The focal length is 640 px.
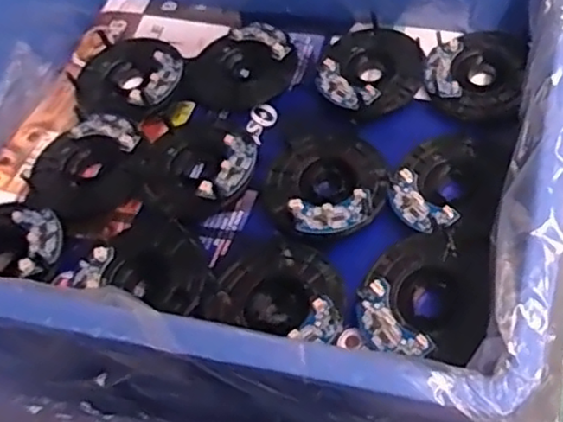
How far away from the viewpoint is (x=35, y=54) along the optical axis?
67.0 cm

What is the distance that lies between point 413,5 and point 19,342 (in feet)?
1.375

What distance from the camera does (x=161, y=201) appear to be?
0.565 m

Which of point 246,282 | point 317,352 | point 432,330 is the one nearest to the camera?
point 317,352

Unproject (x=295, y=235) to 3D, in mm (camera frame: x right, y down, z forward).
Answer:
(13, 19, 503)

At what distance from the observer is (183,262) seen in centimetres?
52.7

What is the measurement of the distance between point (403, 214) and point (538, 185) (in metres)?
0.164

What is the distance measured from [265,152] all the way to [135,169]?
0.369 ft

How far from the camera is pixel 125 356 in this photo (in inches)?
17.70

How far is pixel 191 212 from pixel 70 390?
160 millimetres

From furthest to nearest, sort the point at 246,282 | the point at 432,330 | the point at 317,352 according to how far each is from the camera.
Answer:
the point at 246,282
the point at 432,330
the point at 317,352

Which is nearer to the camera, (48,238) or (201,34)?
(48,238)

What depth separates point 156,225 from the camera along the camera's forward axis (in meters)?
0.552

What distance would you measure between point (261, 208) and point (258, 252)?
45 millimetres

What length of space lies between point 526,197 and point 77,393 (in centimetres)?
32.4

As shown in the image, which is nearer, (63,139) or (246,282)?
(246,282)

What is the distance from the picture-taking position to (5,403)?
0.469 m

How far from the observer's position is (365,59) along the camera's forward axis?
59.4cm

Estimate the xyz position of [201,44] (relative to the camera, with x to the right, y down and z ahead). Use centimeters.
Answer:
(-7.7, -17.0, 66.4)

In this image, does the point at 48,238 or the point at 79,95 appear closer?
the point at 48,238

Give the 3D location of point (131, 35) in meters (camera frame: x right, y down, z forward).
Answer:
(-0.153, -0.186, 0.701)

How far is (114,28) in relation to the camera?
2.324 feet

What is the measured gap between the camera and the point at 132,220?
22.37 inches
